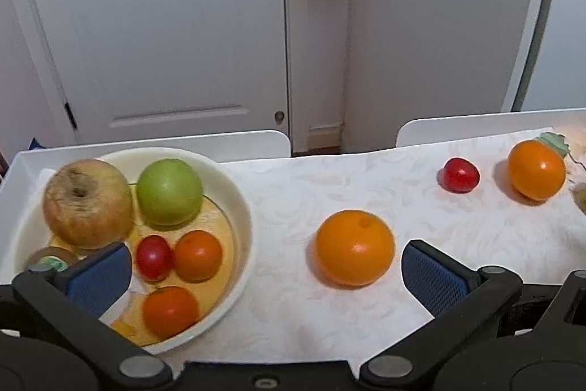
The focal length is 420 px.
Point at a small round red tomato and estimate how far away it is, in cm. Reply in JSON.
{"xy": [458, 175], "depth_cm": 34.6}
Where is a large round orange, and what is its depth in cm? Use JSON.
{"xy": [355, 246], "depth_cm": 27.4}
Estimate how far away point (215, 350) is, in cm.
25.8
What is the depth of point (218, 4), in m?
1.150
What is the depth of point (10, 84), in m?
1.049
